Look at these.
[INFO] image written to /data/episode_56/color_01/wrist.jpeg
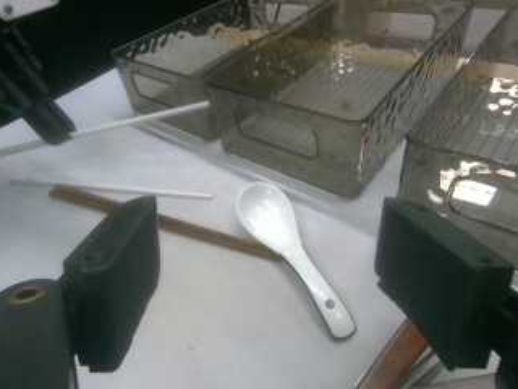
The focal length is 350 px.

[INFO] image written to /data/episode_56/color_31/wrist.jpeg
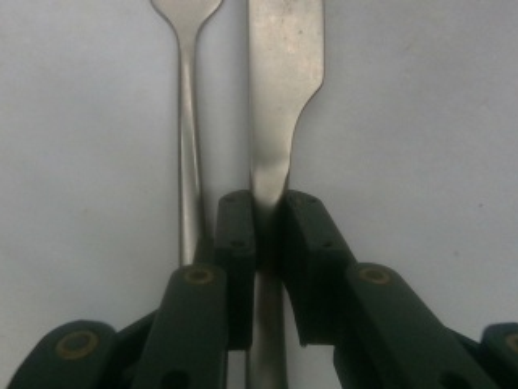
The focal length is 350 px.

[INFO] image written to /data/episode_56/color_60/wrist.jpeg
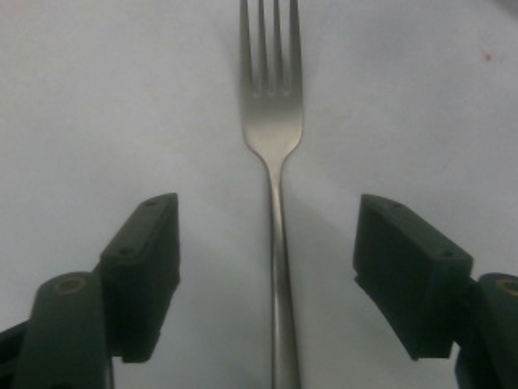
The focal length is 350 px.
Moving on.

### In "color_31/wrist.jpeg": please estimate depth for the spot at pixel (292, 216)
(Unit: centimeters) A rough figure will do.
8 cm

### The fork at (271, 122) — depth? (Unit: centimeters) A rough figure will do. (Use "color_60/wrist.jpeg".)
14 cm

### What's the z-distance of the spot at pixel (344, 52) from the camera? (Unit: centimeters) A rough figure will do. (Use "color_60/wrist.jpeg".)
14 cm

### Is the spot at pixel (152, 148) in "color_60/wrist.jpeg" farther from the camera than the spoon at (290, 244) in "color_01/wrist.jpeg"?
no

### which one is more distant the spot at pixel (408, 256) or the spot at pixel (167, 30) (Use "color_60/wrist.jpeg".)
the spot at pixel (167, 30)

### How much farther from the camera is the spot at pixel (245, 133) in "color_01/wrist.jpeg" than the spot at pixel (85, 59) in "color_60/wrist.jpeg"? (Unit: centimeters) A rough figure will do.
19 cm

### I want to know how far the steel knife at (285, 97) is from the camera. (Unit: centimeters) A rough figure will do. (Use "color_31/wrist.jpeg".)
9 cm

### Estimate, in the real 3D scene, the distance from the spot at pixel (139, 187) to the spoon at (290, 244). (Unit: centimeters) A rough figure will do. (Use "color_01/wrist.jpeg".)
17 cm

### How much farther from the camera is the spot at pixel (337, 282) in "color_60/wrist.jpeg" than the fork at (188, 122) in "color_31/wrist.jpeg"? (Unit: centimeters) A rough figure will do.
3 cm

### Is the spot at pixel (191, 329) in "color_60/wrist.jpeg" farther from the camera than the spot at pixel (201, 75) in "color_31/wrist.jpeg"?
yes

